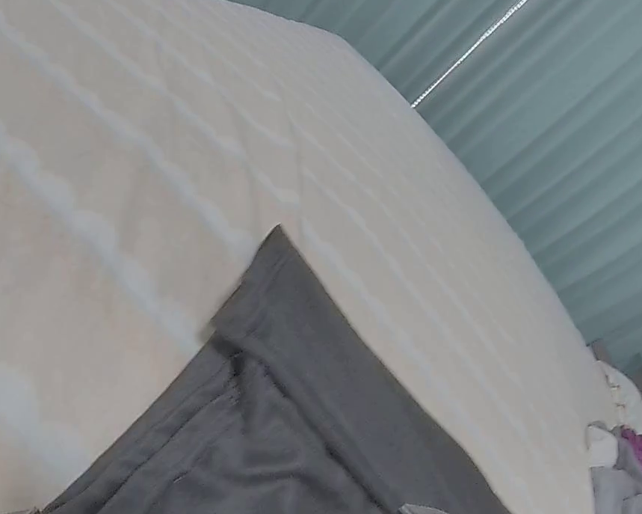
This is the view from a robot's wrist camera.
Q1. How much farther into the scene does point (232,155) lie than point (116,248)?
(A) 8.0 in
(B) 4.8 in
A1. B

Q2. How much farther into the scene does point (528,301) lie than point (45,138)?
(A) 24.9 in
(B) 44.6 in
A2. A

Q3. How much farther into the scene does point (518,127) lie than point (92,1)?
(A) 20.5 in
(B) 44.5 in
A3. B

Q4. depth of point (108,178)
(A) 11.5 in
(B) 18.4 in
(C) 7.2 in
A4. C

Q5. For the log: distance between point (528,301) and point (232,155)?
(A) 18.3 in
(B) 29.0 in
A5. B

Q6. Could you work out the distance between point (518,127) and point (92,1)?
(A) 38.6 in
(B) 58.9 in
(C) 89.9 in
(D) 137.2 in
A6. B

